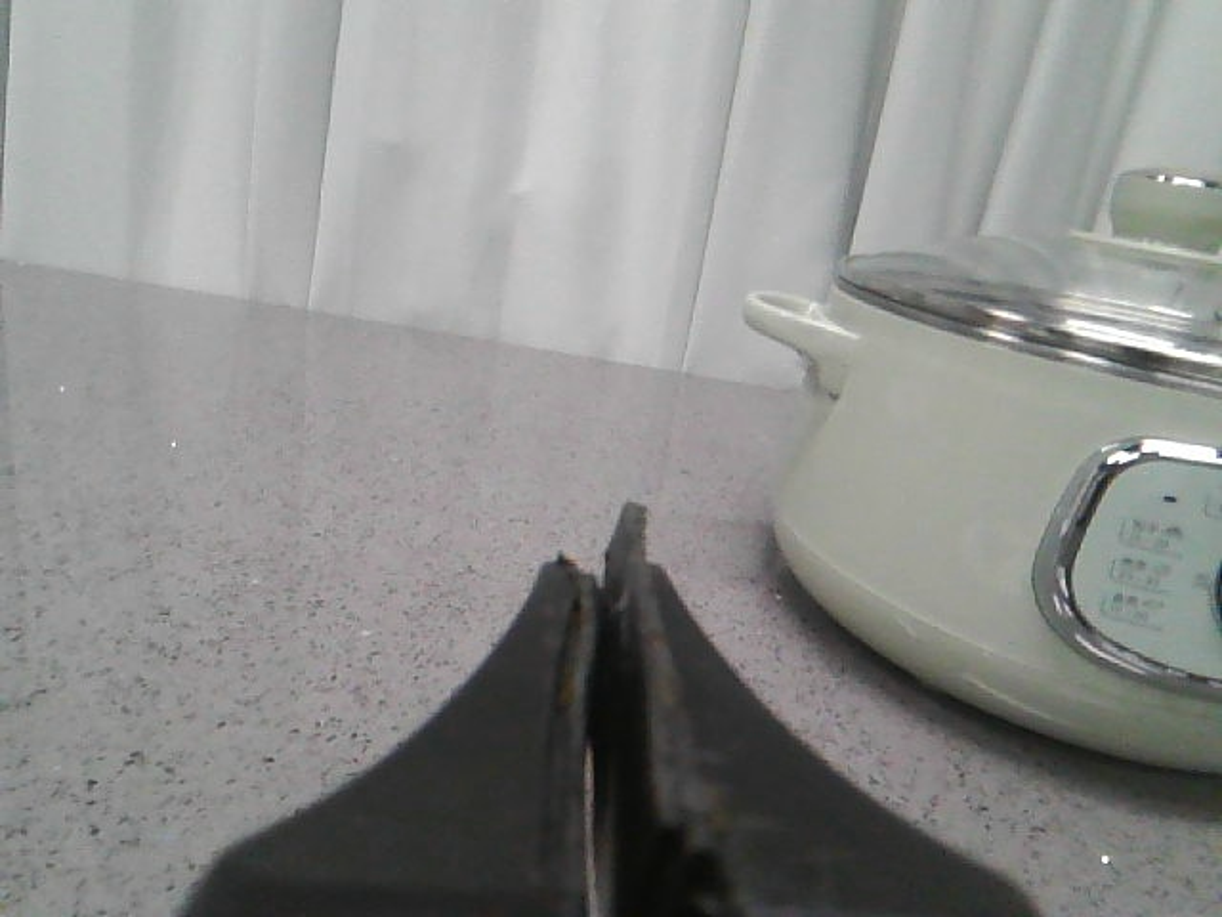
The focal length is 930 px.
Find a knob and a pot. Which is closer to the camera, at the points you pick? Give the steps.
Knob: pixel (1165, 209), depth ≈ 35.1 cm
Pot: pixel (1012, 518), depth ≈ 29.6 cm
Depths: 29.6 < 35.1
Closer to the camera: pot
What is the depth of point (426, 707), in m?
0.287
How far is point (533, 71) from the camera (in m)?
0.725
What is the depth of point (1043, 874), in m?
0.260
